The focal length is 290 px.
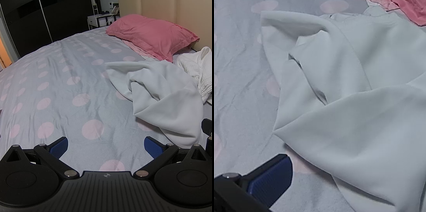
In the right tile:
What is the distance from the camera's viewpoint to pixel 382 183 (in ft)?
0.939

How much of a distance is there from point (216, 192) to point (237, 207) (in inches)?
0.46

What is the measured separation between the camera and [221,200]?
8.1 centimetres

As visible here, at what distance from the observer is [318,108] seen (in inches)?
14.20

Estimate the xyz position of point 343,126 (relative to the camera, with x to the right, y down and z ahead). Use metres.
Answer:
(0.026, 0.023, 0.328)

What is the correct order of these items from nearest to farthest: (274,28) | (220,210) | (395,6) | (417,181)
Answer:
(220,210) < (417,181) < (274,28) < (395,6)

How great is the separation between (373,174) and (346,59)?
14.8cm

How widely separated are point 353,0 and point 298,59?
1.228 feet

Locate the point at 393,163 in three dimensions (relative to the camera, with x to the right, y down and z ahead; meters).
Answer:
(0.076, 0.062, 0.296)

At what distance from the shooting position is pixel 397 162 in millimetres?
296

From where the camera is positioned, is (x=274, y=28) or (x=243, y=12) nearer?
(x=274, y=28)

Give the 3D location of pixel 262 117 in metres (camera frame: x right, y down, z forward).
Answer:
(-0.089, 0.019, 0.444)

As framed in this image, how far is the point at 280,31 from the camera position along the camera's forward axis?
19.91 inches

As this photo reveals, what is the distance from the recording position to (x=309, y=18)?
0.433 metres

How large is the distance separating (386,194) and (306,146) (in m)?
0.112

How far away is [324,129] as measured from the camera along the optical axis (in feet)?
1.094

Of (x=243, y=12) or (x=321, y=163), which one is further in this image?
(x=243, y=12)

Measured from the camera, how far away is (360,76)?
1.159 feet

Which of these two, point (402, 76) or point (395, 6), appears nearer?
point (402, 76)

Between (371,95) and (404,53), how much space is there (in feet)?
0.404

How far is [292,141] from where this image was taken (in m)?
0.354

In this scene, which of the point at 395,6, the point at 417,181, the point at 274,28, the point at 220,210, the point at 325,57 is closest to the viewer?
the point at 220,210

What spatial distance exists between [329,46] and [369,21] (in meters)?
0.097
